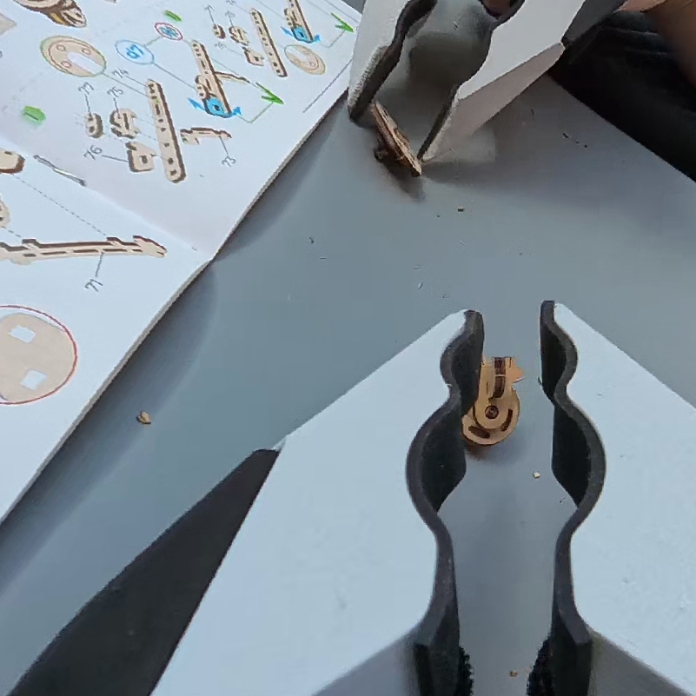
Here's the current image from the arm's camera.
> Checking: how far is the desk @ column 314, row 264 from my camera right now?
Around 0.22 m.
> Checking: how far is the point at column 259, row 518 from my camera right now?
Around 0.09 m.
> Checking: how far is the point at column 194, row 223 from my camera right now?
Around 0.21 m.
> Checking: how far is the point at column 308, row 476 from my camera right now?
Around 0.09 m.
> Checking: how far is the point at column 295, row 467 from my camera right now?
Around 0.10 m.
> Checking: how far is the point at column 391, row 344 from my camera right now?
Around 0.21 m.
